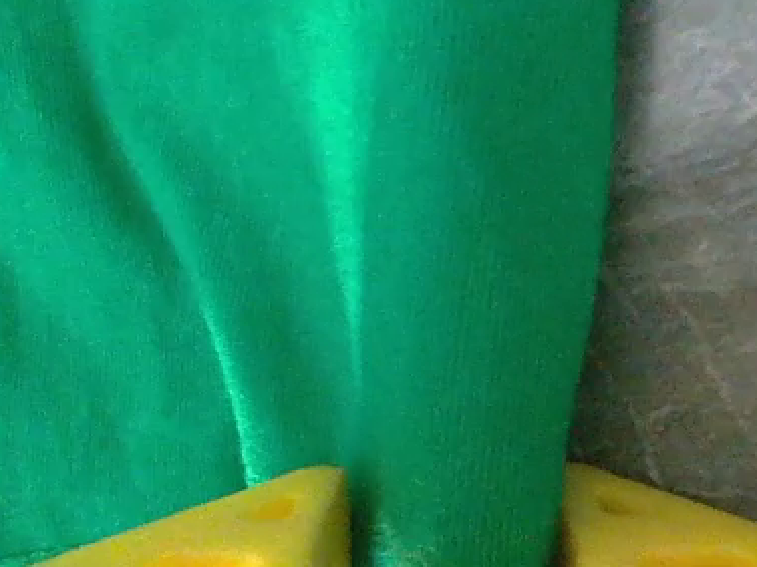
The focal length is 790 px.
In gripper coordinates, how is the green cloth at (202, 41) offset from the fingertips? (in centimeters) left: 3.1, up: 4.7, forward: 3.1
